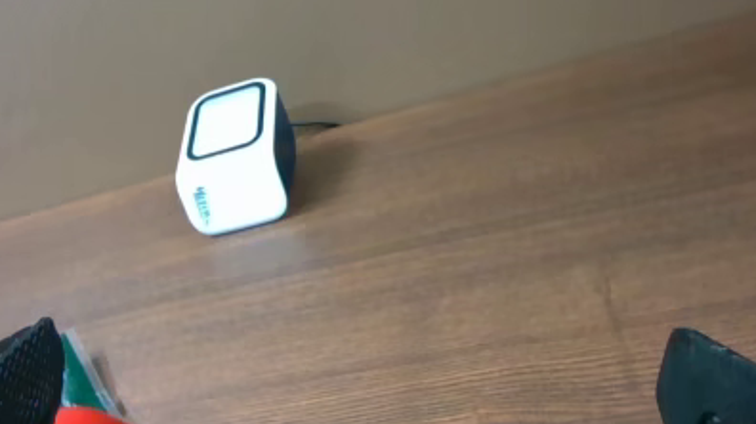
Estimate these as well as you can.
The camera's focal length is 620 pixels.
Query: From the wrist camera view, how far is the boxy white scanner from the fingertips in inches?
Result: 16.8 inches
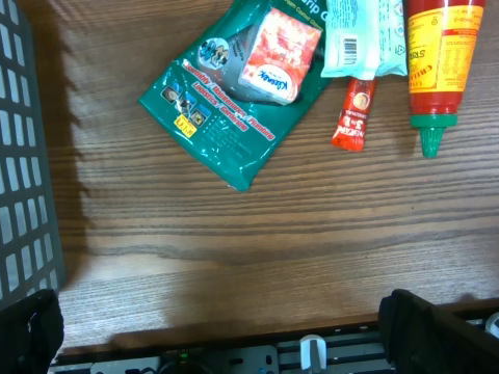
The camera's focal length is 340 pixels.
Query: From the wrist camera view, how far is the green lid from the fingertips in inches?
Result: 12.5 inches
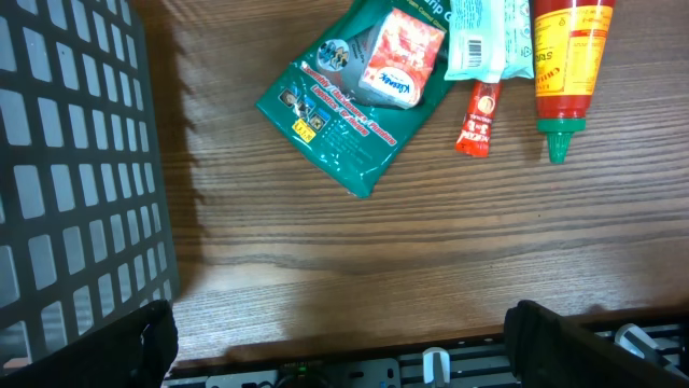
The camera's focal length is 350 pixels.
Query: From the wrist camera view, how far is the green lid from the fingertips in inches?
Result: 12.5 inches
